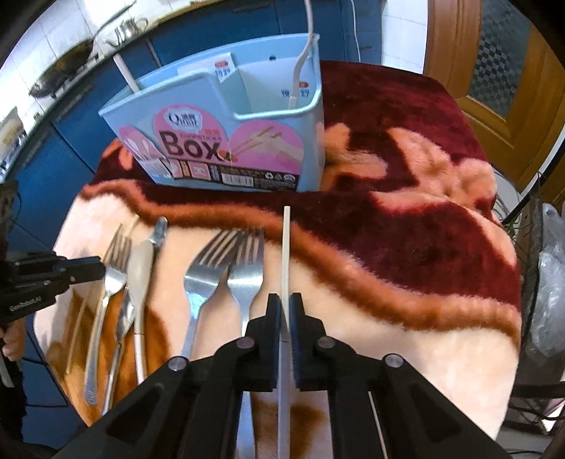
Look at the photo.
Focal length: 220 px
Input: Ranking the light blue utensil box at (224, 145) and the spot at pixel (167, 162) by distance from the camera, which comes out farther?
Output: The spot at pixel (167, 162) is more distant.
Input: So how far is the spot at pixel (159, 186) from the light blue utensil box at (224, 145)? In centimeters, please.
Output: Around 11.7 centimeters.
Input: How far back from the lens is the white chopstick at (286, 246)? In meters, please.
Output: I'd say 0.143 meters.
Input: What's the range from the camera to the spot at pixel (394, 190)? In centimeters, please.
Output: Approximately 17.3 centimeters.
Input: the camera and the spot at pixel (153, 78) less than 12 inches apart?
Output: Yes.
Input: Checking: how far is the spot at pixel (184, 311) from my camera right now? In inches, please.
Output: Roughly 5.4 inches.
